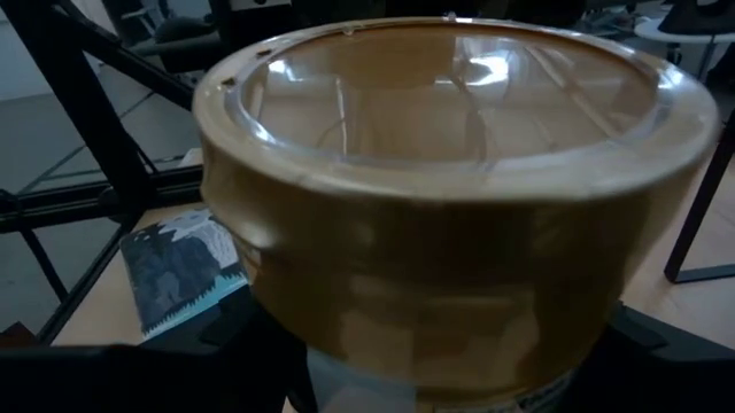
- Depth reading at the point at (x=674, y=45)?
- roughly 1330 millimeters
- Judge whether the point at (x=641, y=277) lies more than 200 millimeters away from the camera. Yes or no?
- yes
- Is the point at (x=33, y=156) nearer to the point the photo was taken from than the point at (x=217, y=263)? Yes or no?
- no
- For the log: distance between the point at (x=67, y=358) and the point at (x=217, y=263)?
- roughly 356 millimeters
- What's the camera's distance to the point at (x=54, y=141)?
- roughly 2357 millimeters
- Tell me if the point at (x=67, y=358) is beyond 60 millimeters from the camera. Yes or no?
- no
